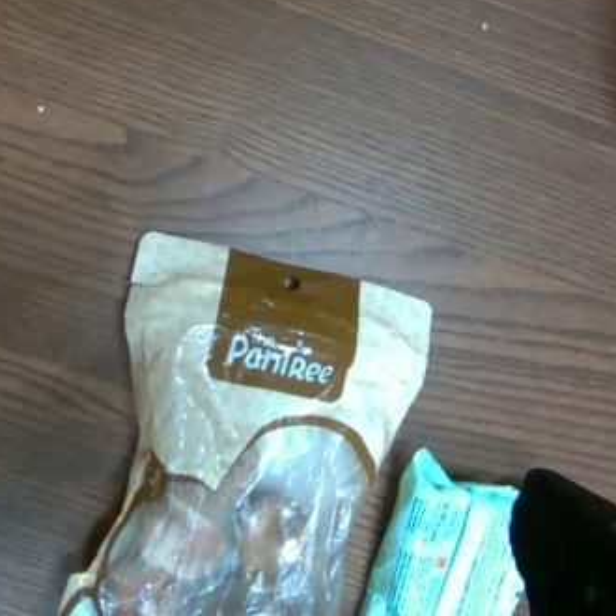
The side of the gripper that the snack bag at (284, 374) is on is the right.
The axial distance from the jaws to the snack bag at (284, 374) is 16.5 cm.
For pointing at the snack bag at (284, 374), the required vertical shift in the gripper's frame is down.
